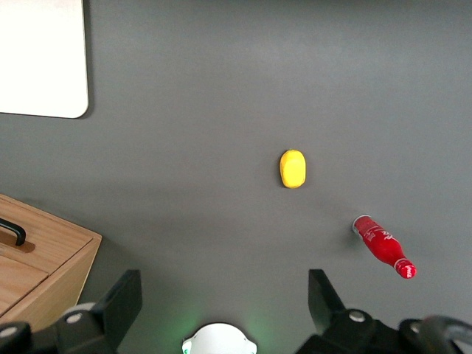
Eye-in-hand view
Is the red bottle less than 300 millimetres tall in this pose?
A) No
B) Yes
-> B
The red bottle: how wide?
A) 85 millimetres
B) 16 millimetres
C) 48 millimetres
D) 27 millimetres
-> C
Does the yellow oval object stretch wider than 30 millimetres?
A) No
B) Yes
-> B
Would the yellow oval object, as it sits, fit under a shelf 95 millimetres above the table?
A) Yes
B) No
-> A
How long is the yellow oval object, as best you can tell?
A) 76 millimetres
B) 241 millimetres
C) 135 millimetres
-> A
